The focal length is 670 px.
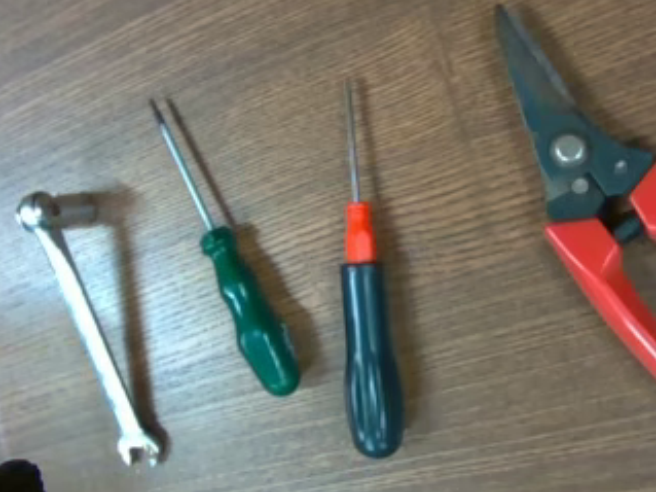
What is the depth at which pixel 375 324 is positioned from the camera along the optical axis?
0.832 ft

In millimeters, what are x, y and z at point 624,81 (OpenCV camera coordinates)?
(108, -60, 237)

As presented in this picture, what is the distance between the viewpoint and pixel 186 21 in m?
0.294

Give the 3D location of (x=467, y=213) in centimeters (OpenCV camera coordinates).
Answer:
(5.5, -1.3, 25.7)

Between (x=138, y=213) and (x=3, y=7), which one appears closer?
(x=138, y=213)

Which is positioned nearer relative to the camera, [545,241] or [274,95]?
[545,241]

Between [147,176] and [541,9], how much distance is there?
0.588ft

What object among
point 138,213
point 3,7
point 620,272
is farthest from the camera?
point 3,7

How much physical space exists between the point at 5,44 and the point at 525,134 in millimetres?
245

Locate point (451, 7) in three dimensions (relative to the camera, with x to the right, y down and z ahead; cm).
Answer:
(4.8, -9.2, 25.7)

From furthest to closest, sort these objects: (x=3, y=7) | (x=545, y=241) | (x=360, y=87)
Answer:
(x=3, y=7) > (x=360, y=87) > (x=545, y=241)

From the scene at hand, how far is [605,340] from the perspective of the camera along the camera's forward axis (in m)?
0.241

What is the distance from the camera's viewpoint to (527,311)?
250 mm

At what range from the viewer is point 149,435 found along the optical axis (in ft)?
0.991

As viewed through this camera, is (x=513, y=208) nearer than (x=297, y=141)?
Yes

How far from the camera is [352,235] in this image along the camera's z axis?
0.258 metres

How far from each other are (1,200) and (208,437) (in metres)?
0.152

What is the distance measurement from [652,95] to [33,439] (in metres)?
0.311

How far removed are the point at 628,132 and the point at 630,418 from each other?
105 millimetres

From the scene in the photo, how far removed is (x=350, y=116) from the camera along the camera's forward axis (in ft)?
0.886

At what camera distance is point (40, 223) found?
0.282 meters

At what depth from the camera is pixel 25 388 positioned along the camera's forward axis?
0.327m

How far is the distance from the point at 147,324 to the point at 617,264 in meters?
0.200
